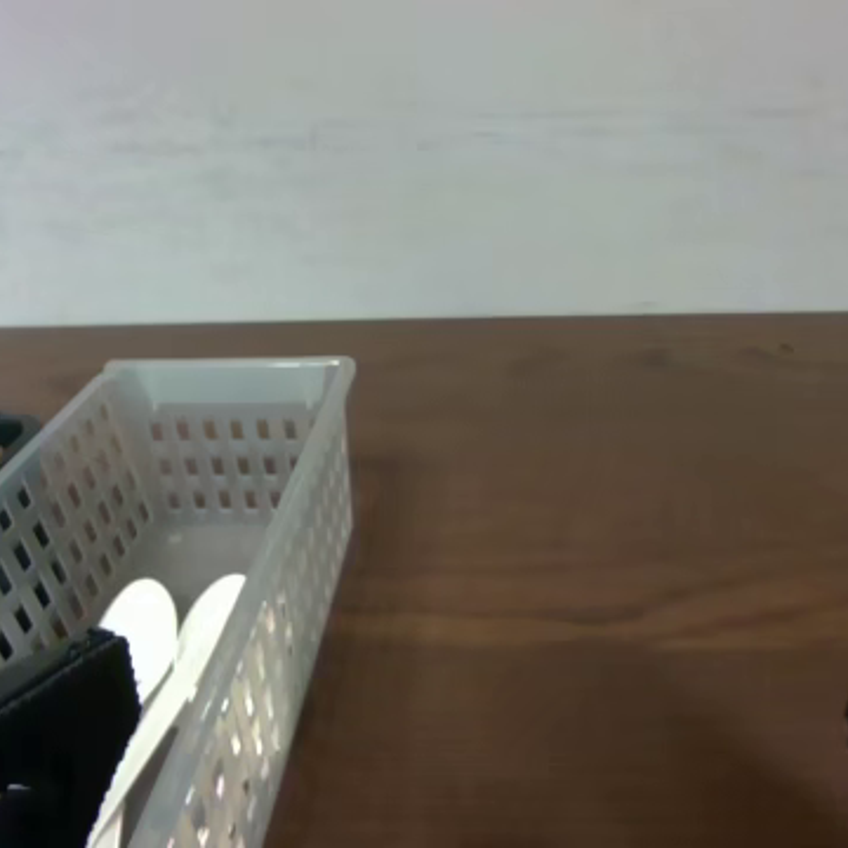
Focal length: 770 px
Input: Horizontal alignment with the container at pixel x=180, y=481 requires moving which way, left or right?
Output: Left.
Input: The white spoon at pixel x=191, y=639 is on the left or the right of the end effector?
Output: Left.
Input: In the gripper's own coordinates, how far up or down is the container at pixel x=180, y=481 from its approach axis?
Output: Down by 11.5 centimeters.
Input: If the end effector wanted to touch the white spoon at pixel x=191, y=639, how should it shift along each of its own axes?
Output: Left by 11.9 centimeters, then down by 13.5 centimeters, then forward by 16.9 centimeters.
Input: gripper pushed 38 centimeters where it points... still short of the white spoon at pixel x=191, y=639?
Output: Nope.
